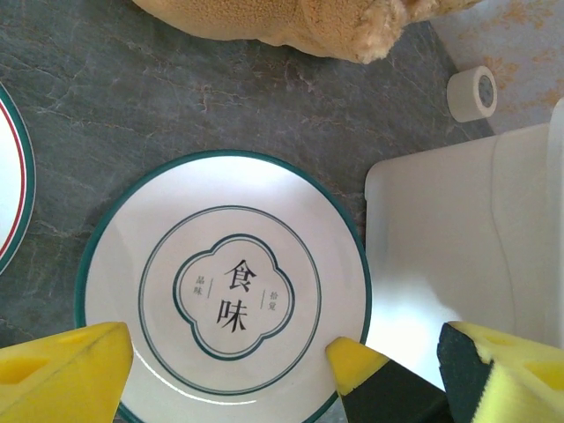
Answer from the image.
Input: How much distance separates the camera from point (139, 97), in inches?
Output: The camera is 9.3 in from point (139, 97).
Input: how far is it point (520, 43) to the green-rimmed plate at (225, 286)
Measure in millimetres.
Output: Estimated: 463 mm.
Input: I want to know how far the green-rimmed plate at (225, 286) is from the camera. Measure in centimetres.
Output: It's roughly 22.0 cm from the lens.
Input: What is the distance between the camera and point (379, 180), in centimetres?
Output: 34.8 cm or so.
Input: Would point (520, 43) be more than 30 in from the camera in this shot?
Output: no
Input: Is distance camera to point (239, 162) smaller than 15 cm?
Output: no
